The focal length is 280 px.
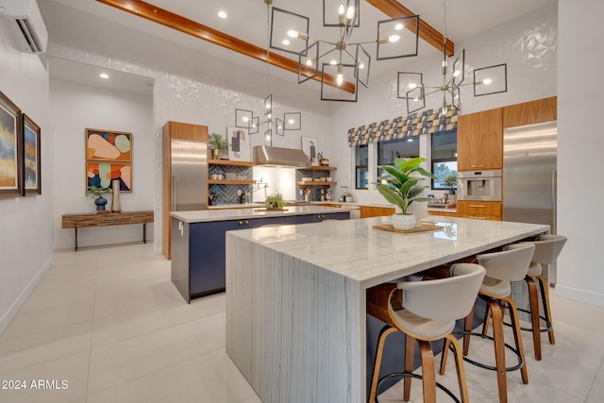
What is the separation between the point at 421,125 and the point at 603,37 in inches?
104

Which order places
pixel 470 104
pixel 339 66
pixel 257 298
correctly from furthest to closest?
1. pixel 470 104
2. pixel 339 66
3. pixel 257 298

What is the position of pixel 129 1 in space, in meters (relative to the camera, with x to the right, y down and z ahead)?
(-2.45, -2.85, 3.99)

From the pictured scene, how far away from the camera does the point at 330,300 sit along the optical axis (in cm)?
109

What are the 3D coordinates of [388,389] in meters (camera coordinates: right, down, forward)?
(0.52, 1.13, 1.69)

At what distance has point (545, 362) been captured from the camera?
193cm

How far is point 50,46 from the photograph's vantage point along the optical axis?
4.06 meters

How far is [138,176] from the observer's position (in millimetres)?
6281

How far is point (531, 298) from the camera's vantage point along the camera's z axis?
6.64 feet

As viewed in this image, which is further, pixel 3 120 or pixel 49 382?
pixel 3 120

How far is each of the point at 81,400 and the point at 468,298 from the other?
2.11m

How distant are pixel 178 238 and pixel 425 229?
2.58 m

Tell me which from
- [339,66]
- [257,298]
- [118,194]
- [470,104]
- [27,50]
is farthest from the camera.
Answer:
[118,194]

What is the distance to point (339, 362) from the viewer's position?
106 centimetres

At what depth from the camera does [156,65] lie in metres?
4.90

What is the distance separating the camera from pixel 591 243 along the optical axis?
2867 mm

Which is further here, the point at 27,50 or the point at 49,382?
the point at 27,50

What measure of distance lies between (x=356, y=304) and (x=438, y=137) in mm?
5295

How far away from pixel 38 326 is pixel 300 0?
473 cm

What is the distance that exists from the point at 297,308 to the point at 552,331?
2.17 metres

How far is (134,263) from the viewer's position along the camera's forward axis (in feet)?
14.7

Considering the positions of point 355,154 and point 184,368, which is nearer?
point 184,368

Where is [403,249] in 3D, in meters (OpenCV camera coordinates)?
(0.52, 0.25, 1.45)
